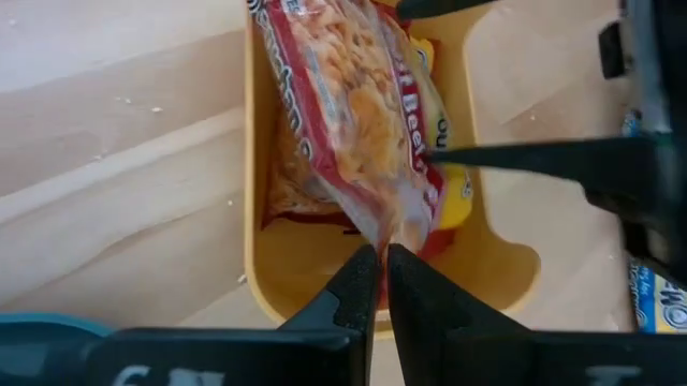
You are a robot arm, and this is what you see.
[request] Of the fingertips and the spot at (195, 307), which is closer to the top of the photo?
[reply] The fingertips.
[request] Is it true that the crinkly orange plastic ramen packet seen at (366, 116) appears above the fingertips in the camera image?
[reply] Yes.
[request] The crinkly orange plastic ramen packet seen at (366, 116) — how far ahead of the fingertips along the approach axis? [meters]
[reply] 0.038 m.
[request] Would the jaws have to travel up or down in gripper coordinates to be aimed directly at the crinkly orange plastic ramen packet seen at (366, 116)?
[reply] Up.
